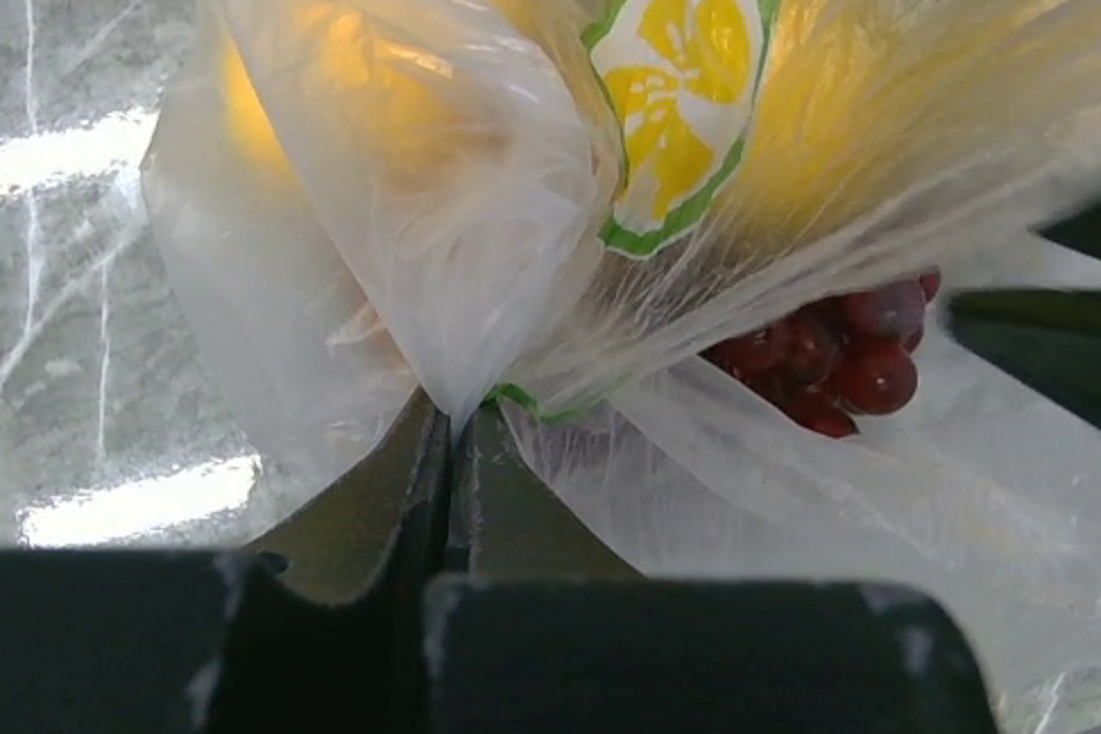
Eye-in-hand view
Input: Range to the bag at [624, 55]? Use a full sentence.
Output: From the look of it, the bag at [624, 55] is 21.5 cm from the camera.
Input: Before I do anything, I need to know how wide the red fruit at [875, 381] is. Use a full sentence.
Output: Measured across, the red fruit at [875, 381] comes to 2.1 cm.
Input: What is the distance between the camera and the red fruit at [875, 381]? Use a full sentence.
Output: Measured from the camera, the red fruit at [875, 381] is 23.5 cm away.
